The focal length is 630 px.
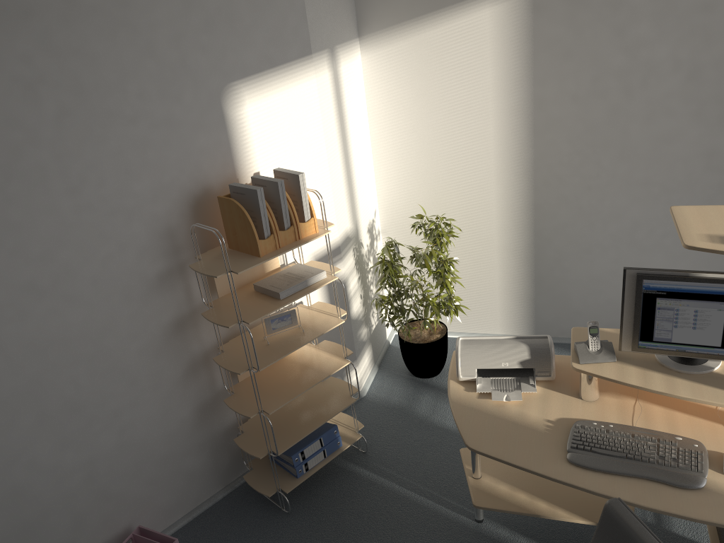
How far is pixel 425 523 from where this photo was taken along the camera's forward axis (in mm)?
3085

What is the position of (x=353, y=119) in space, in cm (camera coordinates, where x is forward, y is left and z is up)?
(388, 5, 94)

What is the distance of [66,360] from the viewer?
8.73 ft

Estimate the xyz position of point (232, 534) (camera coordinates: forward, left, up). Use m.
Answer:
(3.17, 0.66, -1.33)

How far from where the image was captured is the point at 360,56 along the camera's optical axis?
3980 mm

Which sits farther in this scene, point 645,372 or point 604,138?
point 604,138

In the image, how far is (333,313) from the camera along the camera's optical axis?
3.32 meters

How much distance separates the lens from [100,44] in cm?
249

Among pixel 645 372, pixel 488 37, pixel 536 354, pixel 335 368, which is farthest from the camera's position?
pixel 488 37

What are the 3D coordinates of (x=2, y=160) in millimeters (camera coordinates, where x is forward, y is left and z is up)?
(2328, 1335, 413)

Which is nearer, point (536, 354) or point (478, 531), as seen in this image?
point (536, 354)

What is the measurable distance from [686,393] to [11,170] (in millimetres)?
2677

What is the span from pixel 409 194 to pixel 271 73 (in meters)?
1.49

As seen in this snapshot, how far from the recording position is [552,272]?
13.8 ft

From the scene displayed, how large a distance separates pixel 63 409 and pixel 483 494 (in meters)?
1.89

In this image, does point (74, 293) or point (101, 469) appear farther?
point (101, 469)

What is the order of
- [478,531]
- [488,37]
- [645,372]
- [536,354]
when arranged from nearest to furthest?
[645,372] < [536,354] < [478,531] < [488,37]

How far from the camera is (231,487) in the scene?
3452 mm

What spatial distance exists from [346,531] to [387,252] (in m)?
1.54

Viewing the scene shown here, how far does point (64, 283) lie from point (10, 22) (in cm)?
100

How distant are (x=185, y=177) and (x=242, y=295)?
62 cm

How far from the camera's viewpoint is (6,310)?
2447mm

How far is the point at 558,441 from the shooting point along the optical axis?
8.01 ft
